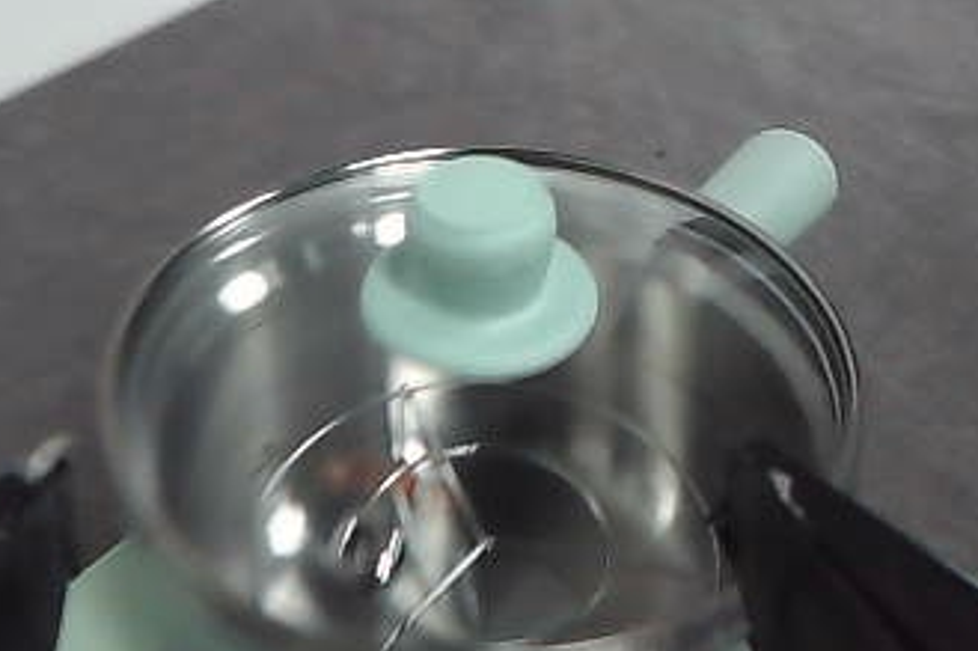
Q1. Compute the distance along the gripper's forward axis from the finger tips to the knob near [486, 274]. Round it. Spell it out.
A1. five inches

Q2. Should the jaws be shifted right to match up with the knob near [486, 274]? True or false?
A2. true

